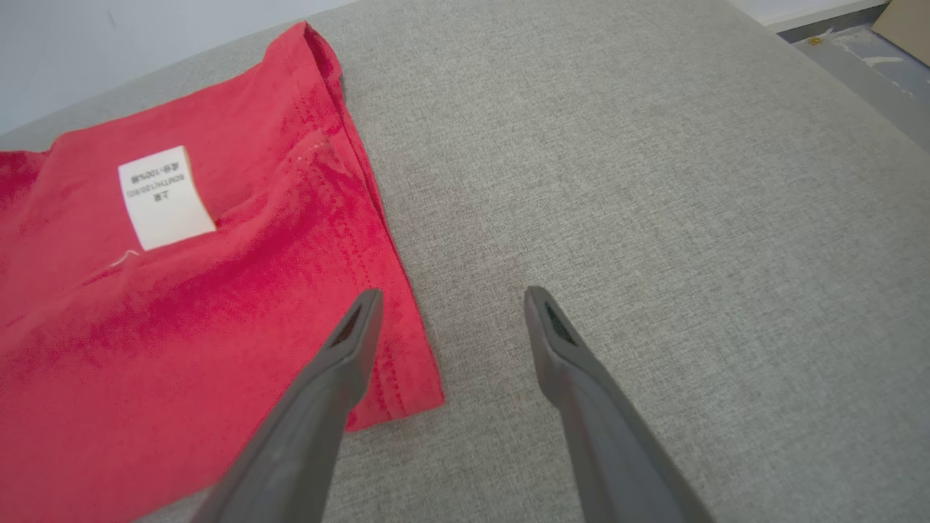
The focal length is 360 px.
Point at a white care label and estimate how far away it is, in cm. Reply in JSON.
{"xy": [169, 216], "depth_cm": 13.0}
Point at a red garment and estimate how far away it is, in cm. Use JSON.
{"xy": [160, 340], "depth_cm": 14.0}
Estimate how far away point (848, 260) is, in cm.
13.5
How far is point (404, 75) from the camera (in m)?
0.205
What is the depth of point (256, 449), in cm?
6.2
